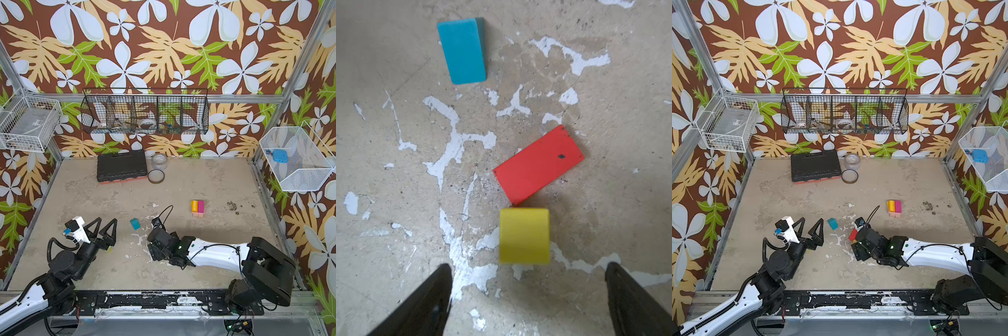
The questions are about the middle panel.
Which of the teal block seen at [463, 50] and the yellow block seen at [524, 235] is at the front, depth-wise? The yellow block is nearer.
Does a 0.01m opening suffice to grasp the teal block seen at [463, 50] across its width? True or false? False.
Camera distance of the red block seen at [539, 164]? Its depth is about 0.133m.
